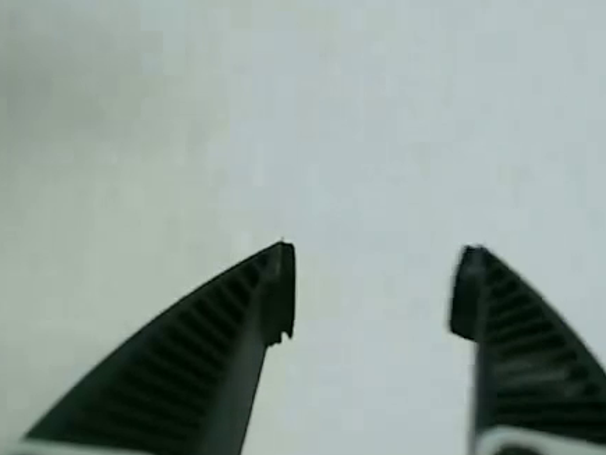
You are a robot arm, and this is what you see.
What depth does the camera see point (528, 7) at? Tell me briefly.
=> 9.1 in, roughly.
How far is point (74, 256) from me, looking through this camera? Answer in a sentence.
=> The camera is 8.2 in from point (74, 256).
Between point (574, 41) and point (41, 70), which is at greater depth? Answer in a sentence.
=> Point (574, 41) sits farther back.
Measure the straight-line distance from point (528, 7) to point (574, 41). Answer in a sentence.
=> It's about 1.0 in.
